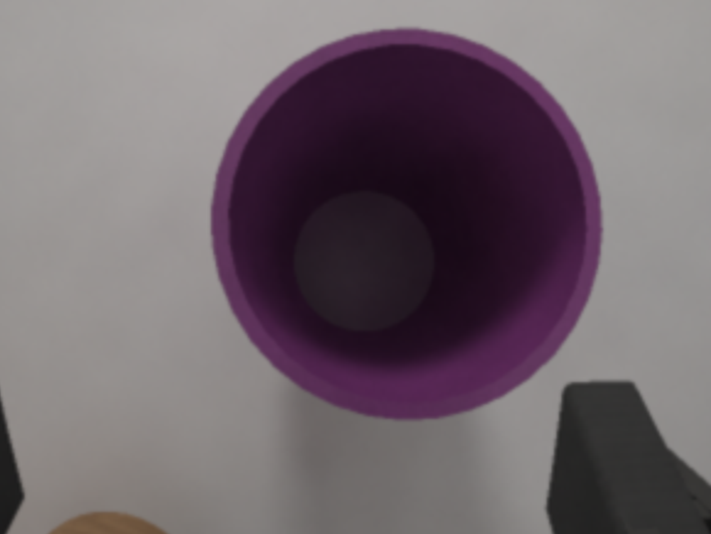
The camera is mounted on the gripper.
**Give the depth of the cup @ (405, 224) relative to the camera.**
about 10.1 in

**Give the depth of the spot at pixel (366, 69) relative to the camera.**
about 6.2 in

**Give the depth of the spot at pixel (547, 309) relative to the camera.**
about 6.1 in

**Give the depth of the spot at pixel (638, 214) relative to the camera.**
about 10.5 in

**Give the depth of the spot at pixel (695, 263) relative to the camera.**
about 10.5 in

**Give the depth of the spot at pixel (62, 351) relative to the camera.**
about 9.9 in

